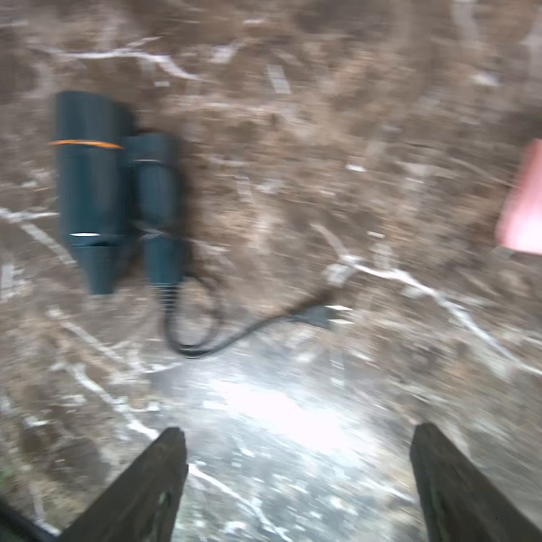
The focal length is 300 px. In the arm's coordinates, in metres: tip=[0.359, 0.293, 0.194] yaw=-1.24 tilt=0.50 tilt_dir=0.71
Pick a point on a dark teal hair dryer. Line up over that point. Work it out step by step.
Dark teal hair dryer: pixel (94, 123)
Going straight down, the gripper lands at: (341, 329)
Offset right in the image ~ -0.202 m
Offset up in the image ~ 0.163 m
Image right, in the arm's axes = (cos(yaw), sin(yaw)) = (cos(-1.24), sin(-1.24)) = (0.325, -0.946)
Image up, in the arm's axes = (-sin(yaw), cos(yaw)) = (0.946, 0.325)
Move = offset right * image right + offset up * image up = -0.202 * (0.325, -0.946) + 0.163 * (0.946, 0.325) = (0.089, 0.244) m
New position = tip + move = (0.359, 0.293) + (0.089, 0.244) = (0.448, 0.537) m
Distance to move = sqrt(0.089**2 + 0.244**2) = 0.260 m
Already lined up (within 0.02 m)? 0.260 >= 0.02, so no
